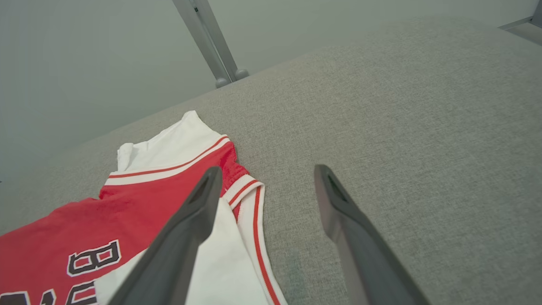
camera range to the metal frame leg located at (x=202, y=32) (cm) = 59
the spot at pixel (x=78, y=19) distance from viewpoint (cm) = 52
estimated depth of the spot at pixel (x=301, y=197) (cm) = 20
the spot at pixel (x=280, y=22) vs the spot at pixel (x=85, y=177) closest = spot at pixel (x=85, y=177)
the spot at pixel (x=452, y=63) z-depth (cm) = 26
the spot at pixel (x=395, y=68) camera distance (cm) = 28
